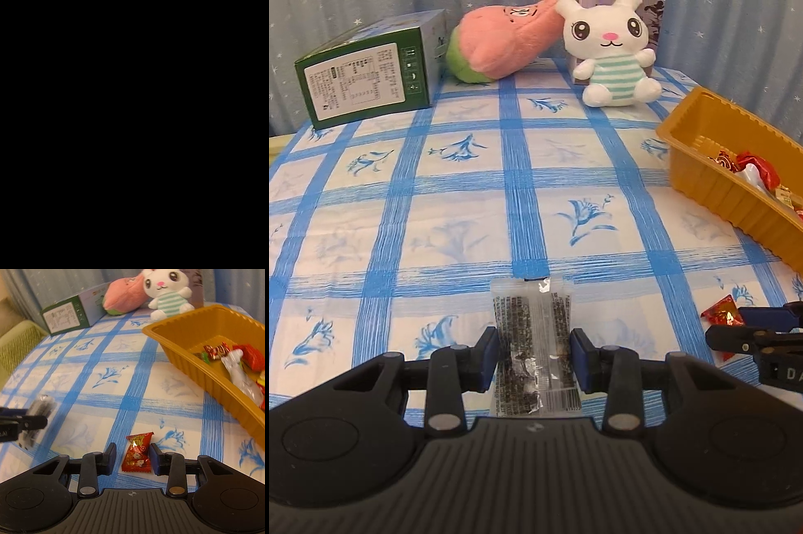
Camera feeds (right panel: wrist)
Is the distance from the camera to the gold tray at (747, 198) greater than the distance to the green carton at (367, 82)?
No
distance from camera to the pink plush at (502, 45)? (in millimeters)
Roughly 363mm from the viewpoint.
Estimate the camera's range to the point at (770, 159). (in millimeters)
It's 323mm away.
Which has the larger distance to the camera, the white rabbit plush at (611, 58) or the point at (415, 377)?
That would be the white rabbit plush at (611, 58).
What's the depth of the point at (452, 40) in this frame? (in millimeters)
Looks like 383mm.
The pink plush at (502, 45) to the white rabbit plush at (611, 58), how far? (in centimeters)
Straight line: 16.1cm.
